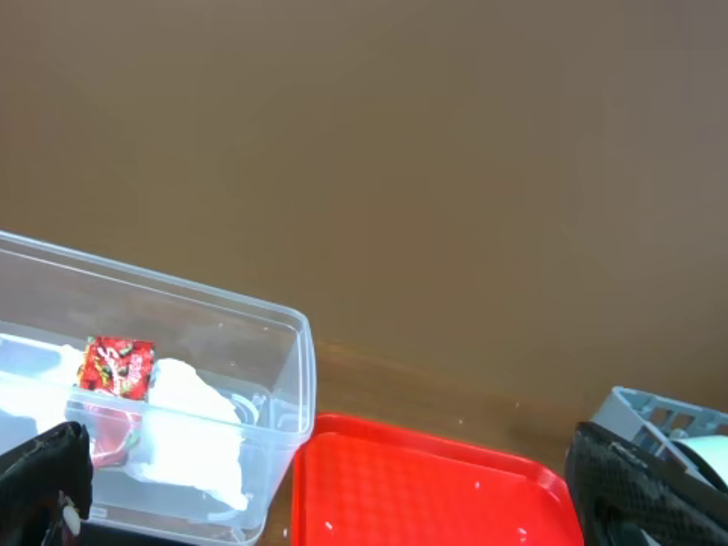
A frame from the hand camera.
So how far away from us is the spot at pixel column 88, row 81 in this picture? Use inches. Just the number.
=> 20.4
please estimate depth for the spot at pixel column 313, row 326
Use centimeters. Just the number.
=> 65.2
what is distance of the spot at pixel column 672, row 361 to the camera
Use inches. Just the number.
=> 28.4
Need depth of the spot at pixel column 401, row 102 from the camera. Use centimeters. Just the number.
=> 56.0
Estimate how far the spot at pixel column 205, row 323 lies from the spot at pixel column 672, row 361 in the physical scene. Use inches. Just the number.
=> 25.6
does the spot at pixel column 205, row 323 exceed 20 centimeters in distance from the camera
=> Yes.
